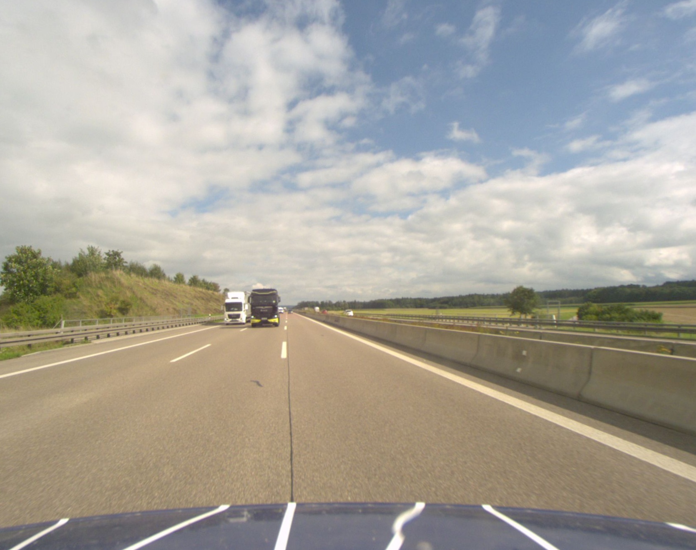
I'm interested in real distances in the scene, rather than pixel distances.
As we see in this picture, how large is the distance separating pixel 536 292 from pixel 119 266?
75208 mm

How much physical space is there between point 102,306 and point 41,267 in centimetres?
815

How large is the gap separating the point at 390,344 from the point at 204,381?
9.64 metres

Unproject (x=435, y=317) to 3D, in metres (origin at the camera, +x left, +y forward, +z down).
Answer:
(-13.11, 60.76, 6.74)

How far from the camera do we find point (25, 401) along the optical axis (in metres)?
6.49

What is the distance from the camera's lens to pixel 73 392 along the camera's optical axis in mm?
7330

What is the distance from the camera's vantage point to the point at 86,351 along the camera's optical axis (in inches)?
612

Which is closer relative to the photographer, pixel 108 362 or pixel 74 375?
pixel 74 375

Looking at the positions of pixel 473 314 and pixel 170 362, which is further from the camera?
pixel 473 314

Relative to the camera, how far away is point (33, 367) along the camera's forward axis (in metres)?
11.1

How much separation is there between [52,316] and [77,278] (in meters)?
10.3

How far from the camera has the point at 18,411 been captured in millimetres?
5802

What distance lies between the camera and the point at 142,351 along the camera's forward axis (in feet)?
49.9

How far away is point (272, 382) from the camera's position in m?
8.49

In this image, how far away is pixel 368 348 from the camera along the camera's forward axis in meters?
15.2

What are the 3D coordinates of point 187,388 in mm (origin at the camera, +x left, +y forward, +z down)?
(3569, 7810, 2502)

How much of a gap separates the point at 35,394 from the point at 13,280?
4374 cm

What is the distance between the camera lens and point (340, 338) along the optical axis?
19859mm

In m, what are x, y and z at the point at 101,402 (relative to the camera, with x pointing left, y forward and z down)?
(4.70, 6.45, 2.42)

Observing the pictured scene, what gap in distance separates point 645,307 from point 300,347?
59969 millimetres

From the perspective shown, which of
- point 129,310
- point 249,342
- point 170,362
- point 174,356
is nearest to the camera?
point 170,362

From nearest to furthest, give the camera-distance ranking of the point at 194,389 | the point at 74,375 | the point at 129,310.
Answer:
1. the point at 194,389
2. the point at 74,375
3. the point at 129,310

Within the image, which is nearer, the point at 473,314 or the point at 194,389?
the point at 194,389
